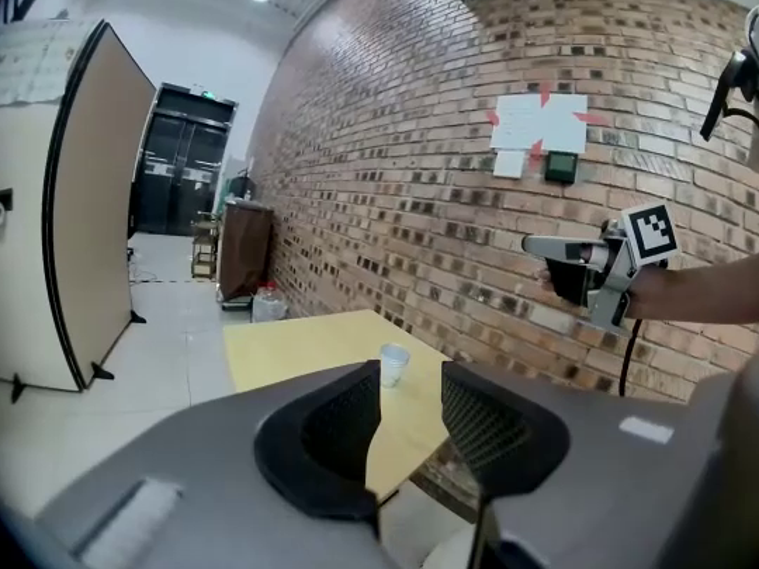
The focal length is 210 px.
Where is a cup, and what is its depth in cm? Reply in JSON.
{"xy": [391, 374], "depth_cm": 46.4}
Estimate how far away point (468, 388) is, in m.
0.077
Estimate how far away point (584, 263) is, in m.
0.213
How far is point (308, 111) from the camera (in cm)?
166.3
